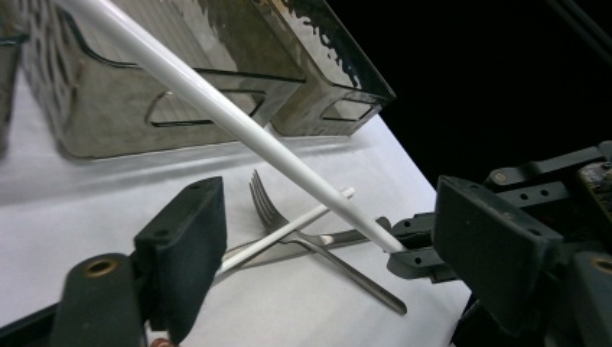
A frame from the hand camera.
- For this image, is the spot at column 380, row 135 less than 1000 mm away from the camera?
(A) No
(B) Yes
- (B) Yes
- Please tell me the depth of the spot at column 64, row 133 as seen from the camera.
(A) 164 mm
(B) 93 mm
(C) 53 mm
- (A) 164 mm
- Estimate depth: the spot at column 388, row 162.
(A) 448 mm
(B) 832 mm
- (A) 448 mm
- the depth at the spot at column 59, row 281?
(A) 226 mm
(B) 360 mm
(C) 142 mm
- (C) 142 mm
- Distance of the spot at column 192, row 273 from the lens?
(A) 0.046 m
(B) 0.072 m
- (B) 0.072 m
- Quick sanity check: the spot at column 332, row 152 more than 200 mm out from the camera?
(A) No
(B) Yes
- (B) Yes
